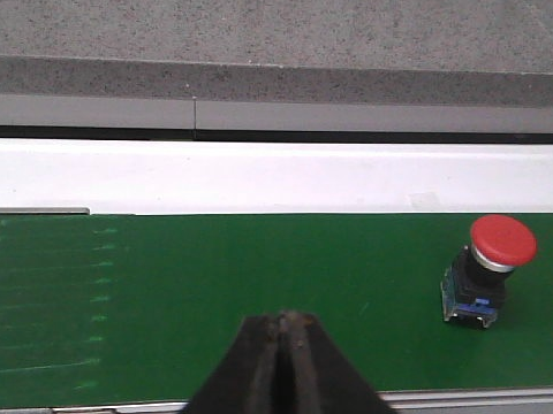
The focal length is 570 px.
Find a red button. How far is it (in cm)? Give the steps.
Position in the image: (500, 237)
Endpoints: (471, 240), (535, 240)
Size in pixels = 535 - 471 = 64 px
True size ≈ 3.8 cm
Distance = focal length · true size / size in pixels = 570 · 3.8 / 64 = 33.8 cm
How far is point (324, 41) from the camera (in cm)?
55.5
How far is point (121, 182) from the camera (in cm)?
53.5
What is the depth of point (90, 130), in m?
0.572
